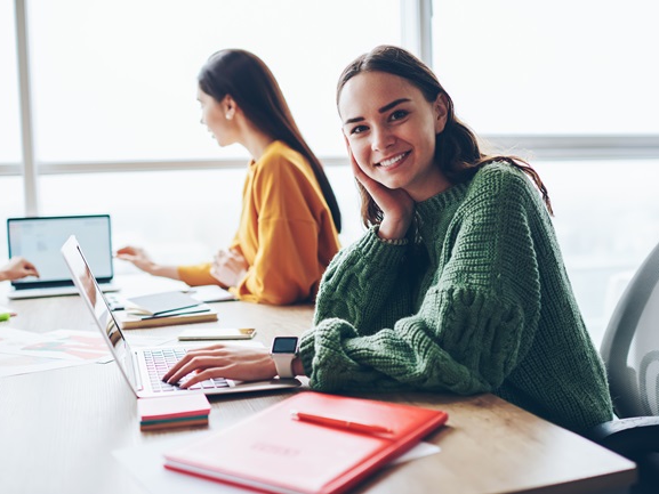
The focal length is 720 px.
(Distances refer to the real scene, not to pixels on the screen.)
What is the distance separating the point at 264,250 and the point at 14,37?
1364mm

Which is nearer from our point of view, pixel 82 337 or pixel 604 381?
pixel 604 381

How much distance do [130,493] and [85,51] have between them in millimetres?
2272

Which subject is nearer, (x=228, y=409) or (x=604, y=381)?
(x=228, y=409)

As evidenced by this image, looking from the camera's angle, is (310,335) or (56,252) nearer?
(310,335)

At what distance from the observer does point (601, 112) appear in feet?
10.8

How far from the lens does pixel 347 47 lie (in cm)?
298

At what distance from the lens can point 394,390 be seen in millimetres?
1047

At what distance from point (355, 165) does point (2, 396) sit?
30.1 inches

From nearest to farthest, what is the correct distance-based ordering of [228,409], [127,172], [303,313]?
[228,409] → [303,313] → [127,172]

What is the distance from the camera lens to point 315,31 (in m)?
2.93

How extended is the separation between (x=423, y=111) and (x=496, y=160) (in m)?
0.16

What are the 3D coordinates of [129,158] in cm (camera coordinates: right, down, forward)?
(-75, -33, 270)

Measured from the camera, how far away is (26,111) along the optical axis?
2565 mm

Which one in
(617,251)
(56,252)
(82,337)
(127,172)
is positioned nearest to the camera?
(82,337)

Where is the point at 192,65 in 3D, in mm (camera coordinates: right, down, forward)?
(-527, -698, 2781)

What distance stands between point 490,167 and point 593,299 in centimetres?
234

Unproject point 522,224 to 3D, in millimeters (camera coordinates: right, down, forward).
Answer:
(297, -35, 1105)

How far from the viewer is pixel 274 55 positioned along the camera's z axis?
287cm

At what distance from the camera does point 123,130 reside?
107 inches

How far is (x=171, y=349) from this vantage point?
134cm

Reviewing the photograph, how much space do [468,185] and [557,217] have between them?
2140 millimetres

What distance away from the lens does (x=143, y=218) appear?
9.04 feet
